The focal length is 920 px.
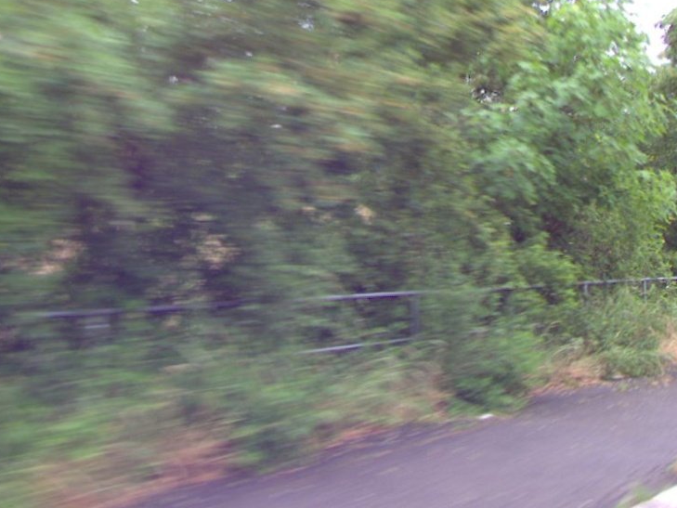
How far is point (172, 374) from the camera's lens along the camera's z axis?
6.51 m

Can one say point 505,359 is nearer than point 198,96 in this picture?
No

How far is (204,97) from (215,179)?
1970 mm

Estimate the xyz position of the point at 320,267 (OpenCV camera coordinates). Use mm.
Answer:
(-160, 99, 7490)

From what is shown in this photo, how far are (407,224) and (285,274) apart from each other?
2.85 meters

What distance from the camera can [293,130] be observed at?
18.1ft

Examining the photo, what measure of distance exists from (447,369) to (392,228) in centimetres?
132

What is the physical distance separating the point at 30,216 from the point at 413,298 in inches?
190

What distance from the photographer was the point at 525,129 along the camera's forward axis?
1081 centimetres

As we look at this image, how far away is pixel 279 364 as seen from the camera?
7.06 metres

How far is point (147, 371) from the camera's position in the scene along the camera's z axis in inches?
235

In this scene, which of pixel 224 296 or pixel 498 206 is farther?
pixel 498 206

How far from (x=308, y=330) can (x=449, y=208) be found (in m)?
3.24

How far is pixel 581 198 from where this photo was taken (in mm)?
11602

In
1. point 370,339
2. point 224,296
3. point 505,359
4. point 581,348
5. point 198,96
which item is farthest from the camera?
point 581,348

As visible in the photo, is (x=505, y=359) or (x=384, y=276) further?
(x=384, y=276)

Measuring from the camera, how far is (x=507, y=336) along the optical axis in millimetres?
9621

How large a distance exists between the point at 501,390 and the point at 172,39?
4661mm

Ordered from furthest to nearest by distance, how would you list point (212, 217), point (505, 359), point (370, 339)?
point (370, 339) > point (505, 359) > point (212, 217)

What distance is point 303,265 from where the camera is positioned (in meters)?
7.26

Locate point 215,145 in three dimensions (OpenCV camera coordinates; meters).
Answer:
(-1.00, -0.85, 7.44)

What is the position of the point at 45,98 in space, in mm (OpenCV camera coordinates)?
(-1741, -891, 5284)

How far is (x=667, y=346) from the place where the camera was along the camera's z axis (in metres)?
12.8
